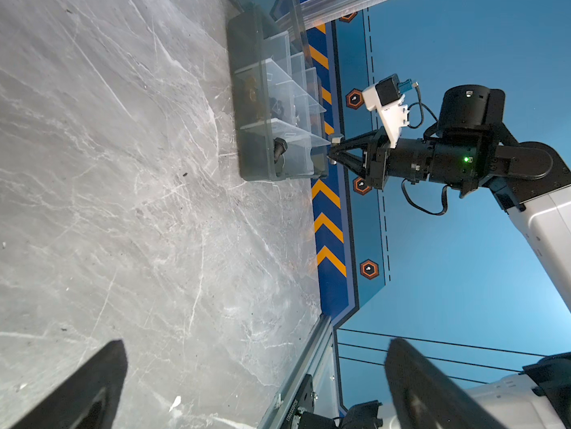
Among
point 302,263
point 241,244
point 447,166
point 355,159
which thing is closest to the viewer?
point 241,244

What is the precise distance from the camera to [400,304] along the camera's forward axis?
697mm

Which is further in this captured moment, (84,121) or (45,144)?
(84,121)

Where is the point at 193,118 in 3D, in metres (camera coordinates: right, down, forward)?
(-0.094, -0.091, 0.265)

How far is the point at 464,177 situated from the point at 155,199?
396 mm

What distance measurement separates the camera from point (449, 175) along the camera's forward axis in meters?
0.41

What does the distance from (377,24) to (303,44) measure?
201mm

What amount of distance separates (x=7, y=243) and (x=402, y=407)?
0.19 m

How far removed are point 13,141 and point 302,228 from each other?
486mm

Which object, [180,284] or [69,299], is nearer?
[69,299]

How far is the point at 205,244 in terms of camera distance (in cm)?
27.6

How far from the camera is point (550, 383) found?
13.88 inches

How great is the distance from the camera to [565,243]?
0.35 metres

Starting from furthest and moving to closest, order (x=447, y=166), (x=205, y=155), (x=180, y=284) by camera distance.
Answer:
(x=447, y=166), (x=205, y=155), (x=180, y=284)

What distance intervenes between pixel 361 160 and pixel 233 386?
364mm

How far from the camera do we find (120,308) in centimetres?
18.6

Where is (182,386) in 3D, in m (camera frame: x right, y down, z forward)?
(-0.093, 0.143, 0.242)

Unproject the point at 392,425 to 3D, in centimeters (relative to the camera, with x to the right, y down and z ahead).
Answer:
(14.1, 26.4, 39.9)

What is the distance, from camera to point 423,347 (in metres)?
0.69

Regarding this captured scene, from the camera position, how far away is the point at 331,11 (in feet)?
2.12

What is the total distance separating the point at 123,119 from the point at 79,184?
5.9 cm

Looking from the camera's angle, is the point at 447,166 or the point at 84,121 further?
the point at 447,166

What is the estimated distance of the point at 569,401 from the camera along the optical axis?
32.9cm
